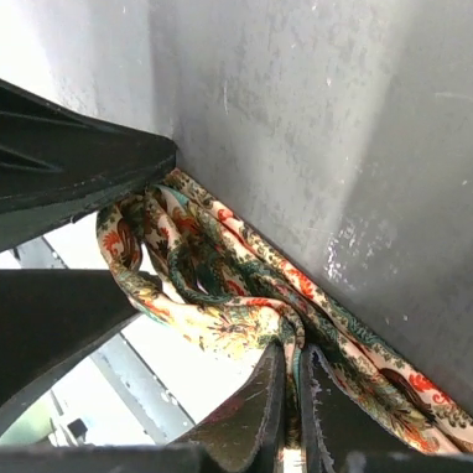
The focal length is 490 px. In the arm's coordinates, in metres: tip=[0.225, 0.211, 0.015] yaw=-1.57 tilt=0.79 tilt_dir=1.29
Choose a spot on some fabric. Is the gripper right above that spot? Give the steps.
Fabric: at (243, 299)
Spot straight below the gripper: (309, 343)
Gap right in the picture ≈ -0.015 m
Gap up in the picture ≈ 0.018 m
Picture right, in the arm's axes = (cos(yaw), sin(yaw)) = (cos(-1.57), sin(-1.57)) = (0.001, -1.000)
Picture up, in the arm's axes = (-sin(yaw), cos(yaw)) = (1.000, 0.001)
Move = gap right × picture right + gap up × picture up = -0.015 × (0.001, -1.000) + 0.018 × (1.000, 0.001) = (0.018, 0.015) m
Goal = tip + move = (0.225, 0.211) + (0.018, 0.015) = (0.243, 0.226) m
Distance to move = √(0.018² + 0.015²) = 0.023 m
Lined up (within 0.02 m)? 0.023 ≥ 0.02, so no
